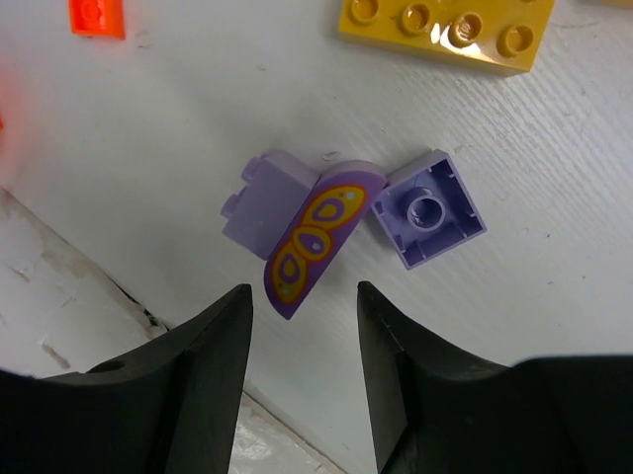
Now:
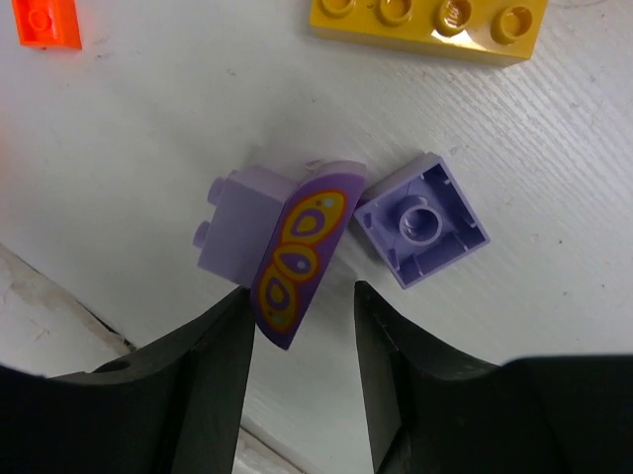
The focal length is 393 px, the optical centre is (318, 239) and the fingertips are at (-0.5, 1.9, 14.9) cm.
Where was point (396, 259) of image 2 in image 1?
[401, 243]
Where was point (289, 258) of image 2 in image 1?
[306, 239]
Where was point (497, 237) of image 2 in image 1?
[492, 228]
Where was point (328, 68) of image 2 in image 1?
[350, 69]
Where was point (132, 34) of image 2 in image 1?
[172, 28]
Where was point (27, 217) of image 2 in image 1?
[61, 191]
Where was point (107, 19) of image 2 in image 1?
[150, 13]
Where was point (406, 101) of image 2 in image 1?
[417, 102]
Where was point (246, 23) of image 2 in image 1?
[279, 24]
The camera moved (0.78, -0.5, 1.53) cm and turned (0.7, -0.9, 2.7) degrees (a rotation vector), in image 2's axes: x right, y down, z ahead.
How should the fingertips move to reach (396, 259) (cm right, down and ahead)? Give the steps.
Match in image 1: (401, 243)
Lens distortion: small
Without the rotation = (401, 243) rotated by (-0.7, 0.9, -2.7) degrees = (408, 244)
Disparity in y = 244 − 259 = -15 px
Pixels from centre = 244 − 239 = 5 px
Depth = (focal length × move down − pixels from centre × move ahead) ÷ disparity = (393 × (-0.5) − 5 × 1.53) ÷ (-15) = (-196.5 − 7.65) ÷ (-15) = -204.15 ÷ (-15) = 13.6 cm
Right of the camera = (x − centre x) × depth ÷ focal length = (396 − 318) × 13.6 ÷ 393 = 2.7 cm
Down from the camera = (y − centre y) × depth ÷ focal length = (259 − 239) × 13.6 ÷ 393 = 0.7 cm
Offset = (right, down, depth) − fingertips = (2.7, 0.7, 13.6) − (-0.5, 1.9, 14.9) = (3.2, -1.2, -1.3) cm
Would the fingertips close on that exact spot? maybe
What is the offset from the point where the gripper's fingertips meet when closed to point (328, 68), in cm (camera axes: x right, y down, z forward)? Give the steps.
Match in image 1: (350, 69)
Lens distortion: small
Without the rotation = (350, 69) rotated by (-0.7, 0.9, -2.7) degrees = (348, 73)
Disparity in x = 348 − 328 = 20 px
Pixels from centre = 348 − 318 = 30 px
Depth = (focal length × move right − pixels from centre × move ahead) ÷ disparity = (393 × 0.78 − 30 × 1.53) ÷ 20 = (306.54 − 45.9) ÷ 20 = 260.64 ÷ 20 = 13.0 cm
Right of the camera = (x − centre x) × depth ÷ focal length = (328 − 318) × 13.0 ÷ 393 = 0.3 cm
Down from the camera = (y − centre y) × depth ÷ focal length = (68 − 239) × 13.0 ÷ 393 = -5.7 cm
Offset = (right, down, depth) − fingertips = (0.3, -5.7, 13.0) − (-0.5, 1.9, 14.9) = (0.8, -7.6, -1.9) cm
Would the fingertips close on that exact spot? no
